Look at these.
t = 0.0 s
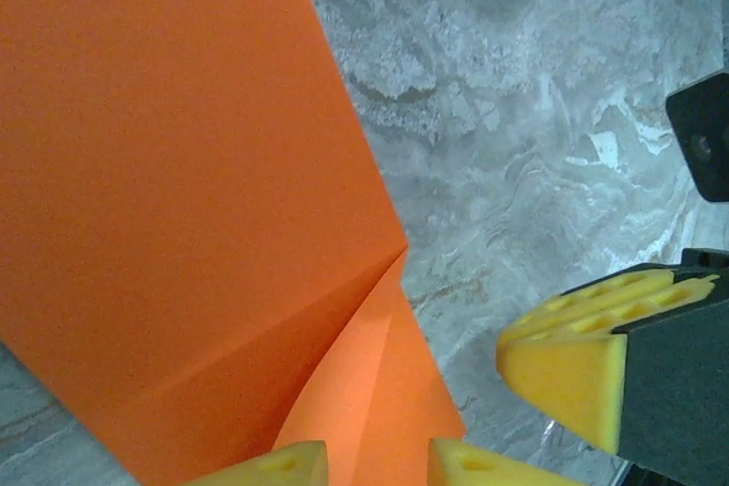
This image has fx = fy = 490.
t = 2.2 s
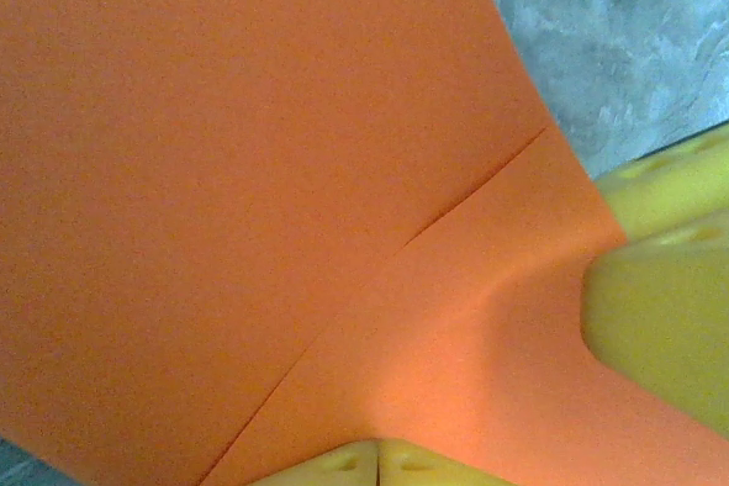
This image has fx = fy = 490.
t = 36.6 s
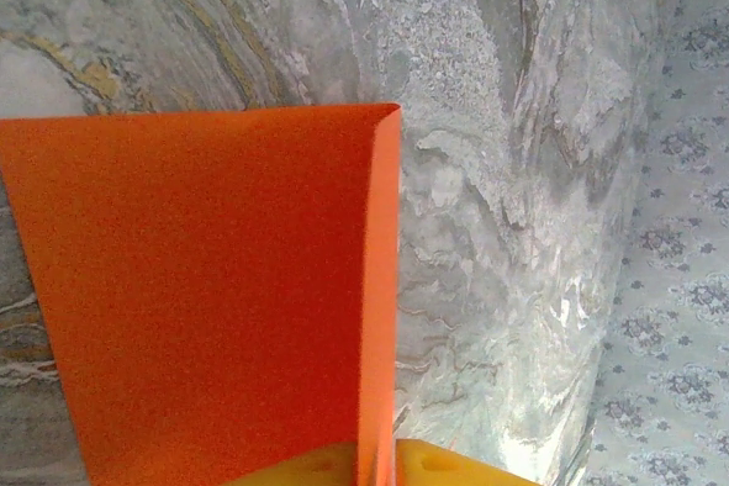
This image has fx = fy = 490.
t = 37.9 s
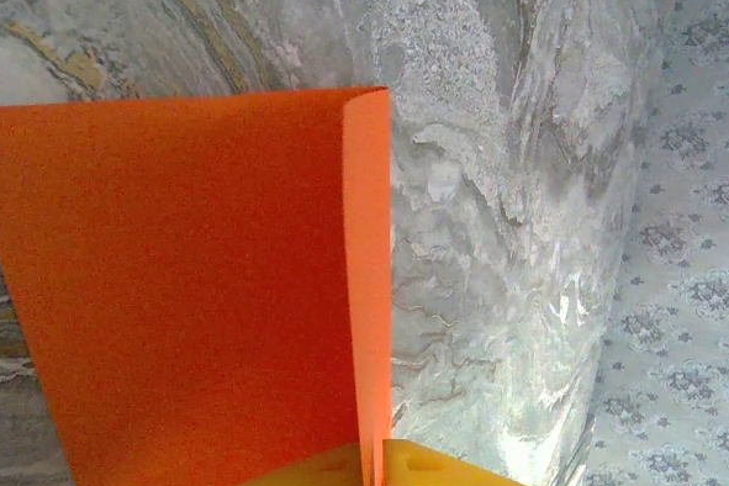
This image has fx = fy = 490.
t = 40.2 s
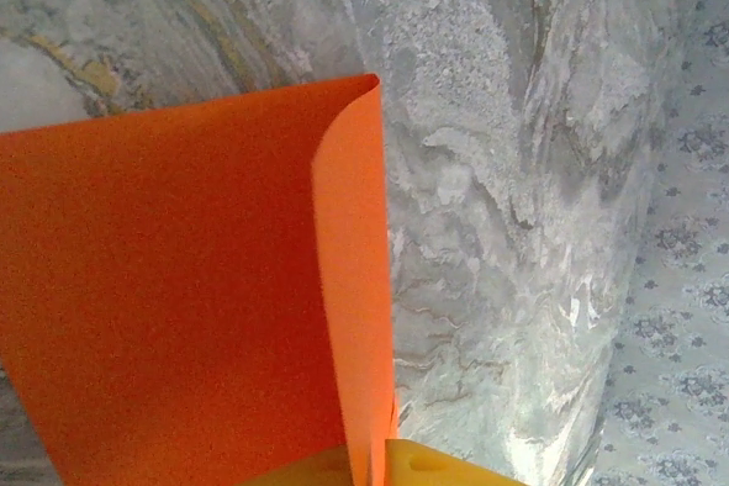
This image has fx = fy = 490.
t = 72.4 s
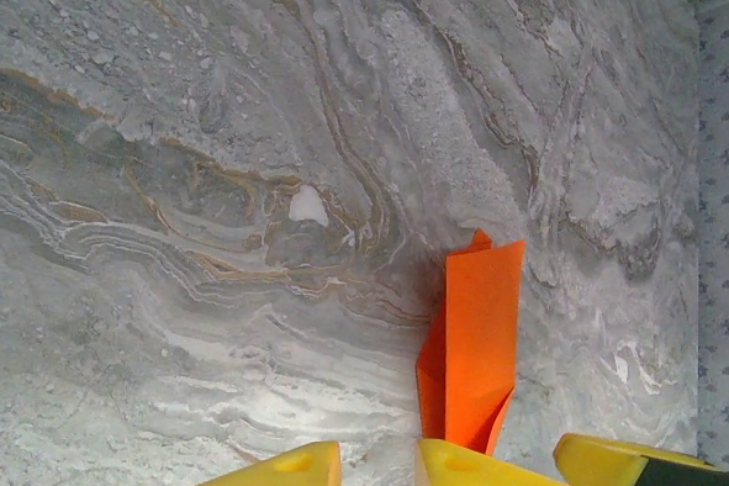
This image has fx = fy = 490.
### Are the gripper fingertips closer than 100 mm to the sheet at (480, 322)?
no

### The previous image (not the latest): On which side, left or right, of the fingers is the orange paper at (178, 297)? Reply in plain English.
Aligning the TCP with the orange paper at (178, 297) requires a shift to the left.

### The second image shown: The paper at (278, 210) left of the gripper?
yes

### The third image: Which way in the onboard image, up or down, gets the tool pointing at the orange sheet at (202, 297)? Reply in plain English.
Pointing the TCP at the orange sheet at (202, 297) means moving it in the image up.

